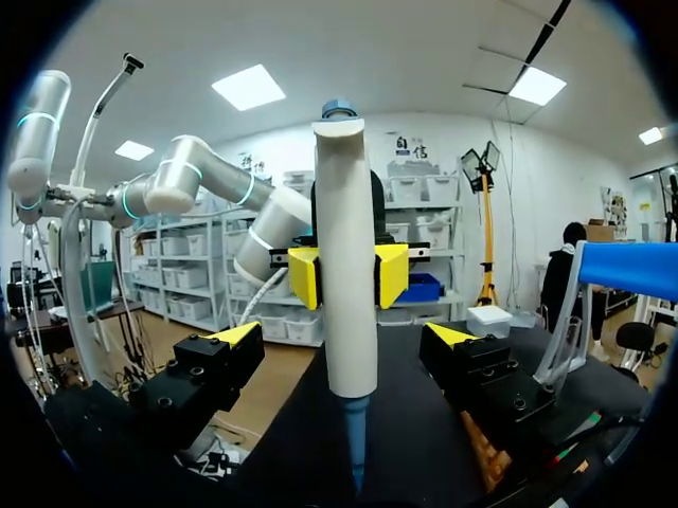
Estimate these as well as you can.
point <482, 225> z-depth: 84.0 in
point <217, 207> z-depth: 87.3 in
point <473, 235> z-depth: 84.9 in
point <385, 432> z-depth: 9.5 in
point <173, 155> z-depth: 14.4 in
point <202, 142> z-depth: 16.7 in
